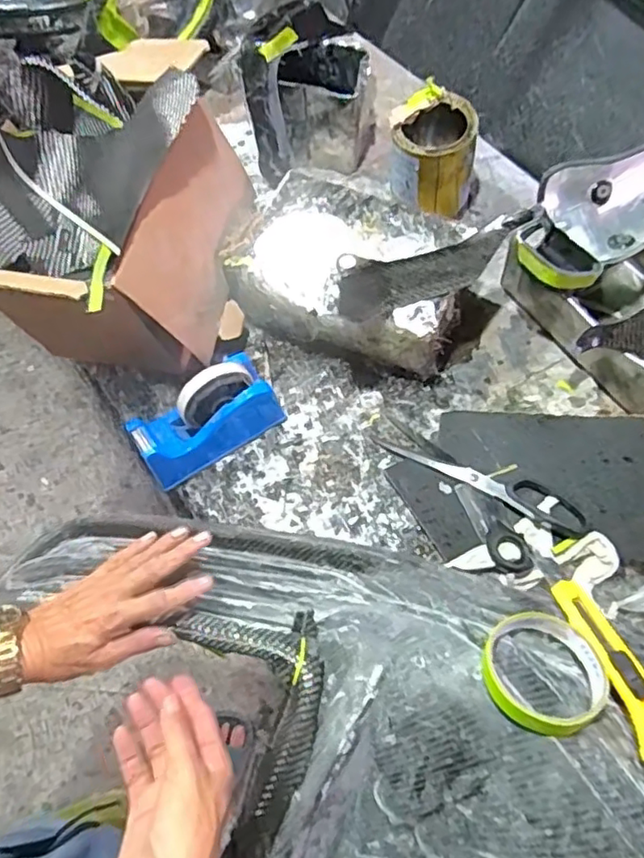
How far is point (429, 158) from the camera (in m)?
0.75
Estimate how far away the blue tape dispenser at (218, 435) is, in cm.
66.7
